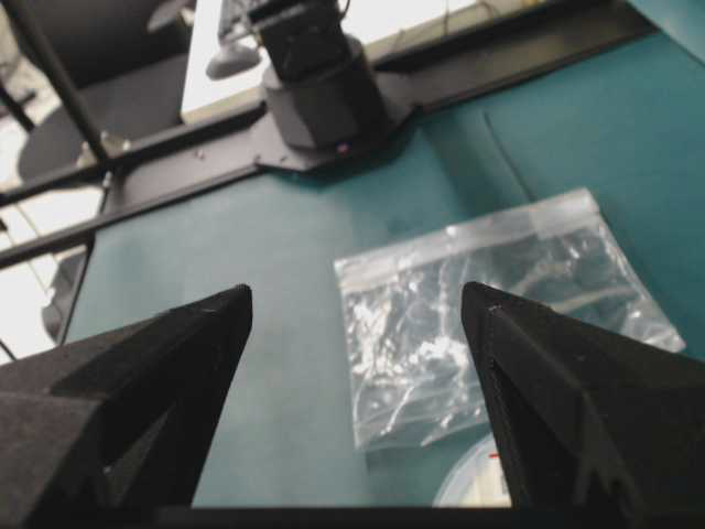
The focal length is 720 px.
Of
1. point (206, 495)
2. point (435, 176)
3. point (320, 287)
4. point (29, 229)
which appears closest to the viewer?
point (206, 495)

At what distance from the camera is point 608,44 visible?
79.0cm

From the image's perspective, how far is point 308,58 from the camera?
754 millimetres

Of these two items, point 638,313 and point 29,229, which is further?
point 29,229

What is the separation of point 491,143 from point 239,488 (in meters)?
0.417

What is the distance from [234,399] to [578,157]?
0.377 metres

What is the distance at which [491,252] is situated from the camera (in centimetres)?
59.2

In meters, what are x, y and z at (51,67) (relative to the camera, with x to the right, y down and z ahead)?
(-0.362, -0.252, 0.870)

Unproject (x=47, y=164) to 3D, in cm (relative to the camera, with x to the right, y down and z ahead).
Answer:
(-69.3, -25.4, 164.9)

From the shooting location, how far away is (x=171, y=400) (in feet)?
0.395

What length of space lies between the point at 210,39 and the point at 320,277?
84.0 centimetres

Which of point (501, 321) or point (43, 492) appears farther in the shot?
point (501, 321)

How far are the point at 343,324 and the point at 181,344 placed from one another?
464mm

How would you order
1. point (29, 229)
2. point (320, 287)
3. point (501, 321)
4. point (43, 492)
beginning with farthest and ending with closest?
point (29, 229), point (320, 287), point (501, 321), point (43, 492)

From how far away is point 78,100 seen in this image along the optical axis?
2.966 feet

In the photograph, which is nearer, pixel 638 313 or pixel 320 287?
pixel 638 313

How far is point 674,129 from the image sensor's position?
0.647 meters

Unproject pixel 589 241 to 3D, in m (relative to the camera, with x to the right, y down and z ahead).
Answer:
(0.190, -0.026, 0.565)

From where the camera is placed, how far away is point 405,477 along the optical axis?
18.14 inches

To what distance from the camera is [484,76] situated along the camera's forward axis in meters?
0.821

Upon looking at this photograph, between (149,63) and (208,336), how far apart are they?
2035 millimetres

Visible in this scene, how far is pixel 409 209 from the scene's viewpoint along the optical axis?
2.207 feet

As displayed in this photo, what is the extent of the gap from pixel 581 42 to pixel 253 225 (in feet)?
1.396
